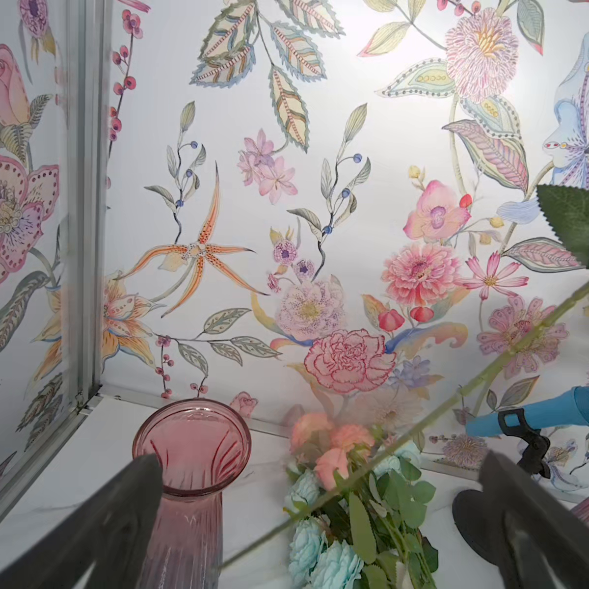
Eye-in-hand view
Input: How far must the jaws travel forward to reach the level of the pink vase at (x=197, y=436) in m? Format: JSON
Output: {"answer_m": 0.158}
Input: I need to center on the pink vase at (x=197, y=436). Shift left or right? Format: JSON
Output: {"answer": "left"}
